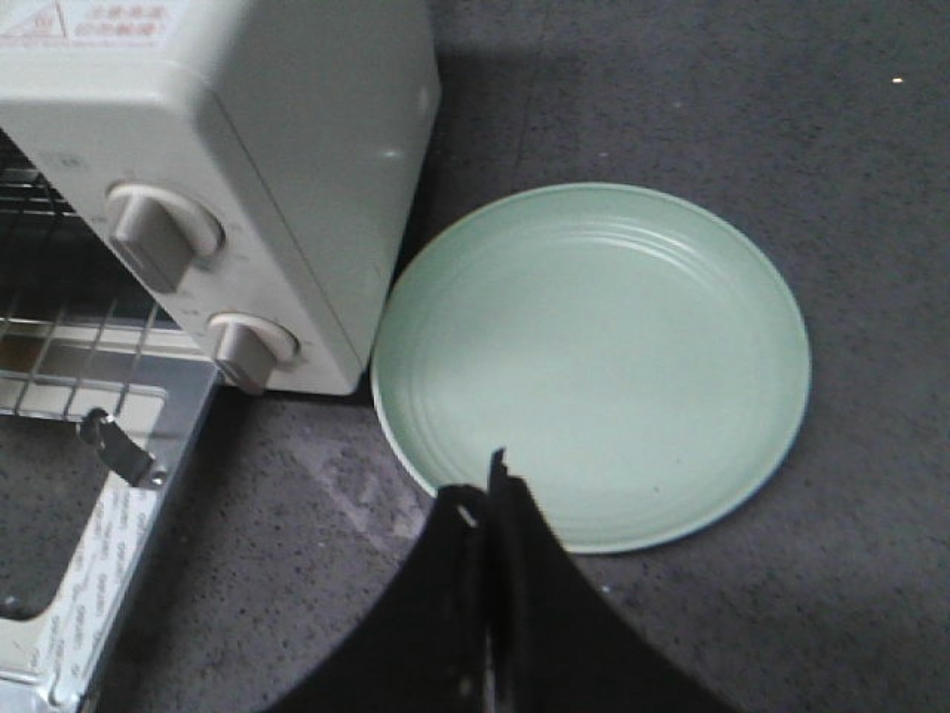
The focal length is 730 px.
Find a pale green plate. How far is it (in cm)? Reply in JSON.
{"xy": [595, 330], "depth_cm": 36.6}
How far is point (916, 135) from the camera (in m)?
0.413
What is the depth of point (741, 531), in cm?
31.2
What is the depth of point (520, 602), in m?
0.079
